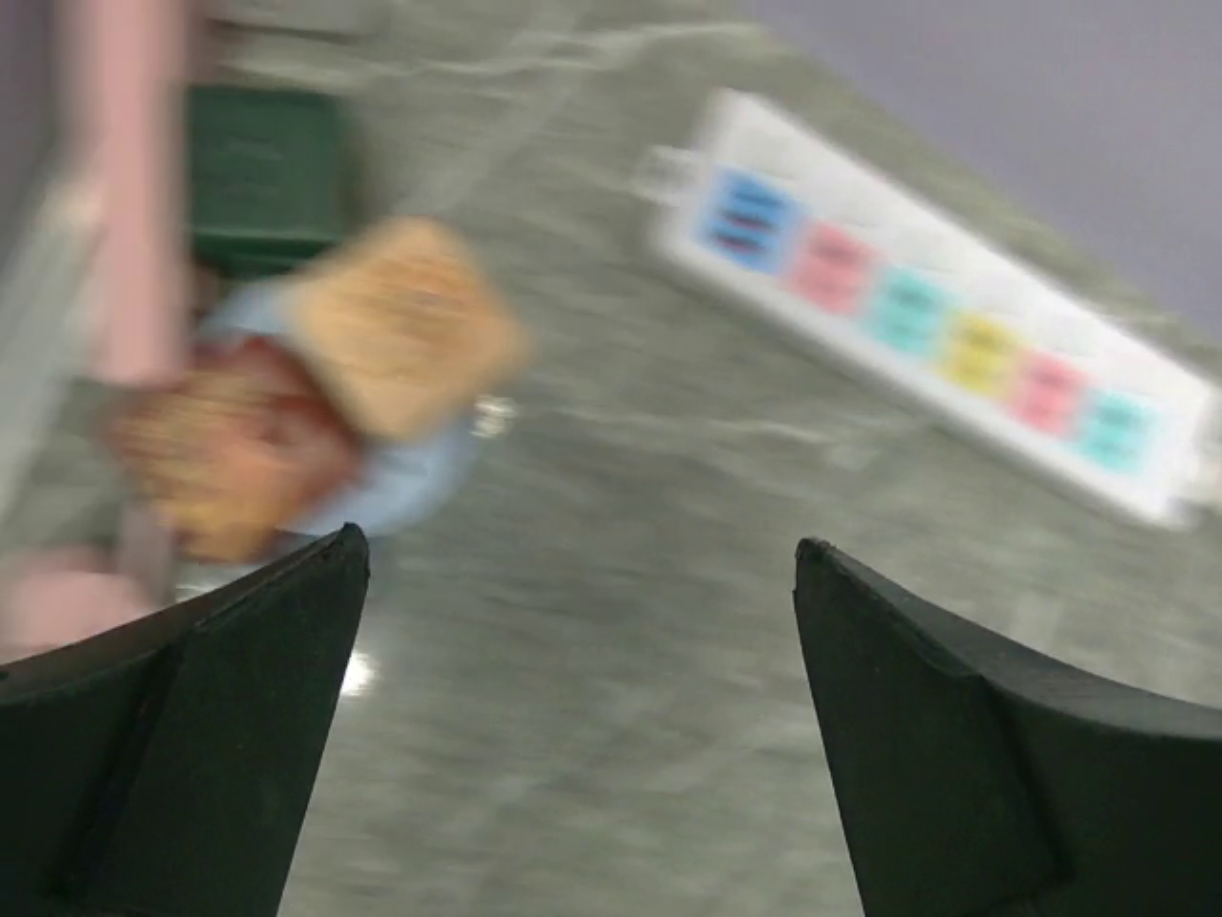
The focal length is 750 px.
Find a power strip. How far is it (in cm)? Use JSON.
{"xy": [774, 218], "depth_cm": 31.7}
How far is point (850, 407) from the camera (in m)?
0.363
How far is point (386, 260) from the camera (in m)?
0.231
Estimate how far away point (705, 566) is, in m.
0.354
